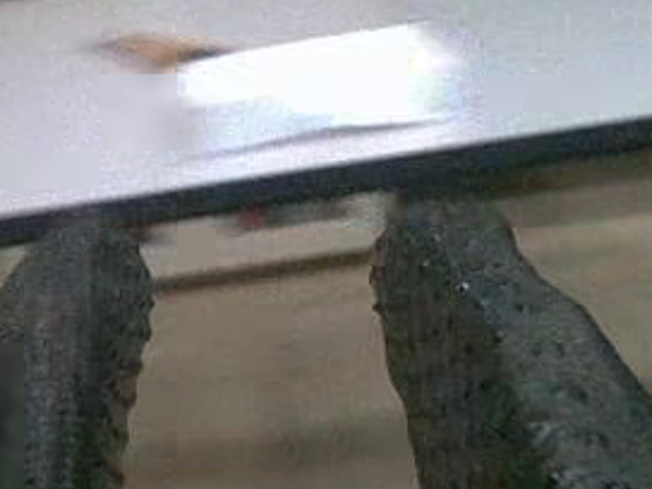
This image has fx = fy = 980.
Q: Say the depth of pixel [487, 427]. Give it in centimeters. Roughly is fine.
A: 7 cm
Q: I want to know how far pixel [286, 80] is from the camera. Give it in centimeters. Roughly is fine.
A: 58 cm
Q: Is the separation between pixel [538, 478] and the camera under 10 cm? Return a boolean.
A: true
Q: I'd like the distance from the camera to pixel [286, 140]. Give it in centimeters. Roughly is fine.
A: 56 cm
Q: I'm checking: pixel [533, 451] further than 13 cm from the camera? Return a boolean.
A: false
